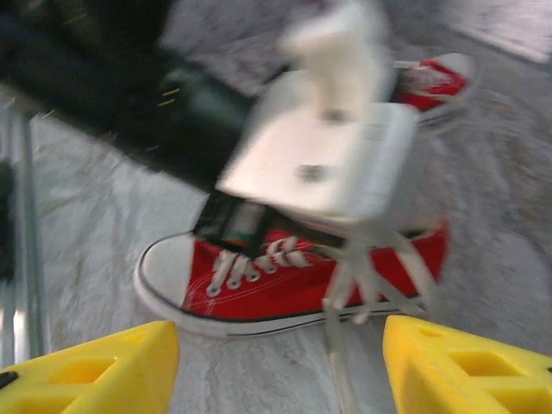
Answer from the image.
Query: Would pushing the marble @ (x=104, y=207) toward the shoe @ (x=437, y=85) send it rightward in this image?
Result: Yes
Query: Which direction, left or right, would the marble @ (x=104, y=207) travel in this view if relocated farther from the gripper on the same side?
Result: Left
